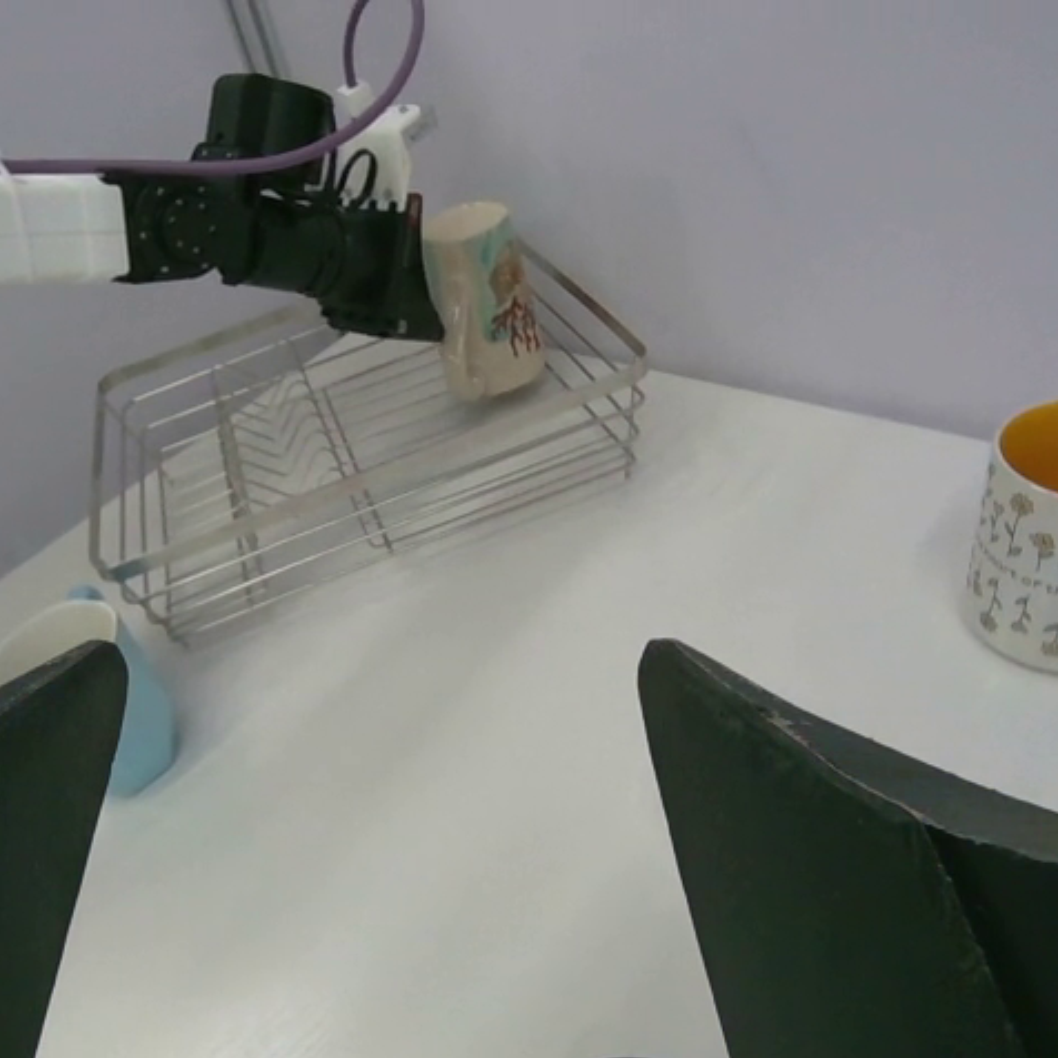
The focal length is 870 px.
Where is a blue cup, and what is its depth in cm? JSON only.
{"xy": [83, 616], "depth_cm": 53.6}
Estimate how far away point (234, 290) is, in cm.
93.3
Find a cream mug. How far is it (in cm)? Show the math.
Position in the image: (1036, 599)
Edge pixels: (1037, 407), (1037, 667)
Size in pixels = 667 - 407 = 260 px
Physical size ≈ 13.4 cm
Distance from the camera = focal length * physical size / size in pixels = 870 * 13.4 / 260 = 44.8 cm
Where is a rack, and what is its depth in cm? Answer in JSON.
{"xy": [281, 454], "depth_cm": 82.6}
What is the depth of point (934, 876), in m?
0.070
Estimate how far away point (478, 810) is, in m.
0.481
